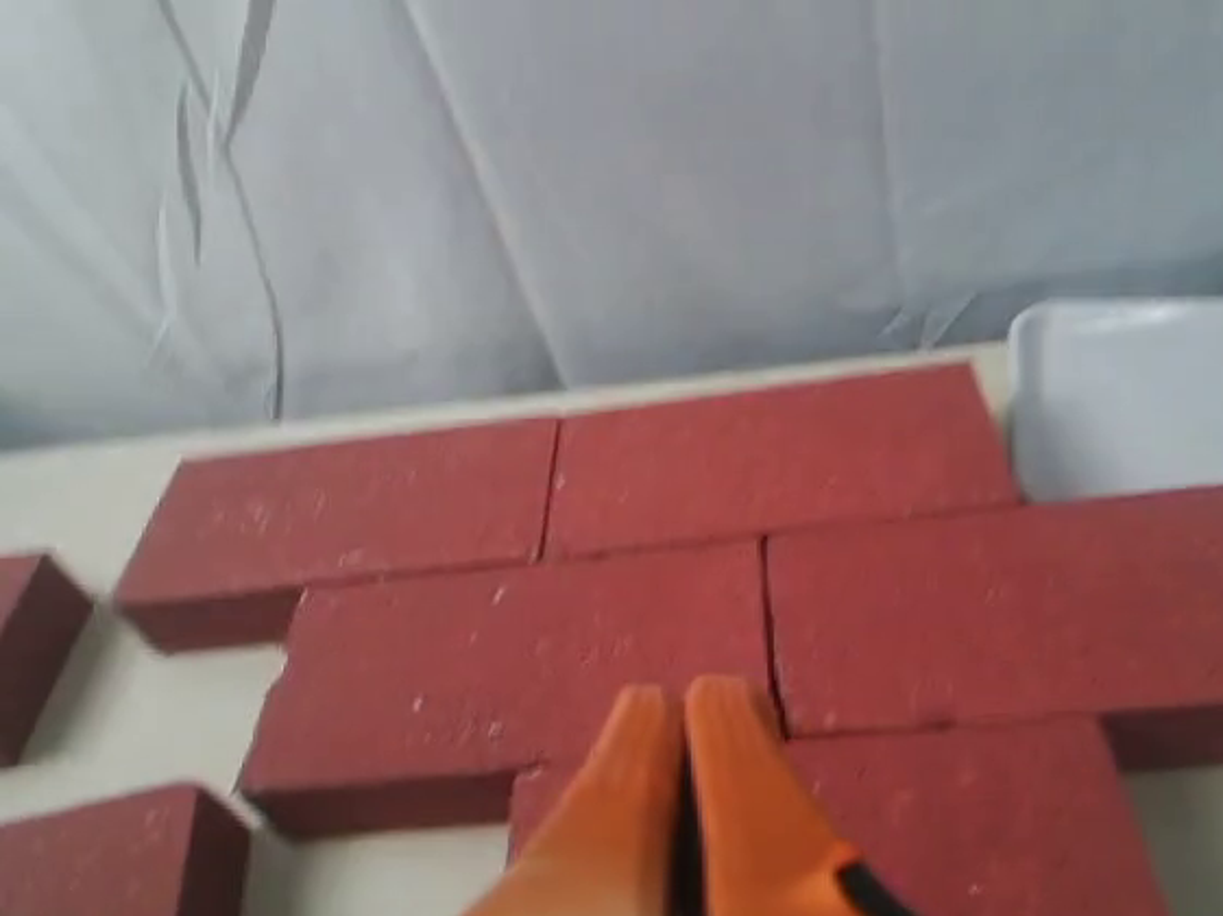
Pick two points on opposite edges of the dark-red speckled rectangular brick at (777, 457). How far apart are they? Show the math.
Physical size ≈ 23.7 cm
Edges: (555, 483), (997, 433)
Apparent size = √((997 - 555)² + (483 - 433)²) = 445 px
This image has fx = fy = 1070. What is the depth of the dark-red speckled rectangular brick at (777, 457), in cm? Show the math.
Distance = focal length × physical size / apparent size = 1070 × 23.7 / 445 = 57.0 cm
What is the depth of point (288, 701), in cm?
50.7
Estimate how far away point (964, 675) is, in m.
0.451
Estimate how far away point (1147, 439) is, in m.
0.607
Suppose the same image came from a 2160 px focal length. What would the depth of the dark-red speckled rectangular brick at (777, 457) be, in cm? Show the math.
Distance = focal length × physical size / apparent size = 2160 × 23.7 / 445 = 115.0 cm
